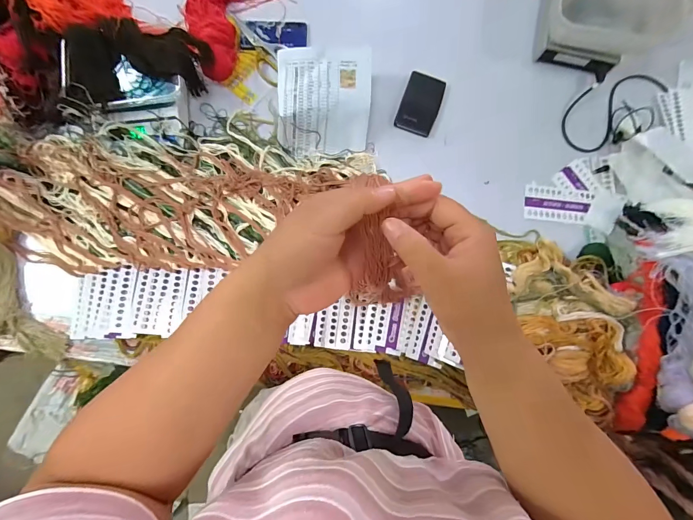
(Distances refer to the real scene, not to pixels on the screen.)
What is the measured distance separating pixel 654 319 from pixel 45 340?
1.23 metres

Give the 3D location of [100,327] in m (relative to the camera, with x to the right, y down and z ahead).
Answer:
(-0.508, 0.139, 0.687)

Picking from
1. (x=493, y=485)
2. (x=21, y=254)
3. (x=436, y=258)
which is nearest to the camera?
(x=436, y=258)

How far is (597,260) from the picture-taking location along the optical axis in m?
0.73

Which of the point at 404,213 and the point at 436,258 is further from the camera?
the point at 404,213

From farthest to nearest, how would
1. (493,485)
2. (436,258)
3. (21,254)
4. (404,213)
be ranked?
(21,254)
(493,485)
(404,213)
(436,258)

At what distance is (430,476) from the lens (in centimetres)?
30.6

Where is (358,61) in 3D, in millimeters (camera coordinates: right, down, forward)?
(26, -433, 726)

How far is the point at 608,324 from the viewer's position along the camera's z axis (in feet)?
2.16

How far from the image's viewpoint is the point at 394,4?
81.1cm

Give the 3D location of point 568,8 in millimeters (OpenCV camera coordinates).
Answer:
(495, -560, 742)

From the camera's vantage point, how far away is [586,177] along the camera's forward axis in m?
0.79

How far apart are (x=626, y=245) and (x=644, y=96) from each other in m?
0.40

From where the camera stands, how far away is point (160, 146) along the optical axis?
29.30 inches

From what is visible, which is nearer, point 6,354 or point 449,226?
point 449,226

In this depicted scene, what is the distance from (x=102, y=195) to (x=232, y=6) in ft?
1.81

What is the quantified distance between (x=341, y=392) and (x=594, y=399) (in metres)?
0.56

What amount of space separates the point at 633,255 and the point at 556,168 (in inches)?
9.85

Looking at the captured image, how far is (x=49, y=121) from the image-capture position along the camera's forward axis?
2.492ft

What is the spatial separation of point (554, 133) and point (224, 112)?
79.3 centimetres

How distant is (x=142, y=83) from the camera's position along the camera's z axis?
719 millimetres

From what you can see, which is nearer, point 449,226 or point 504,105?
point 449,226

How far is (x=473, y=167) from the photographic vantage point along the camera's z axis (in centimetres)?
79.3
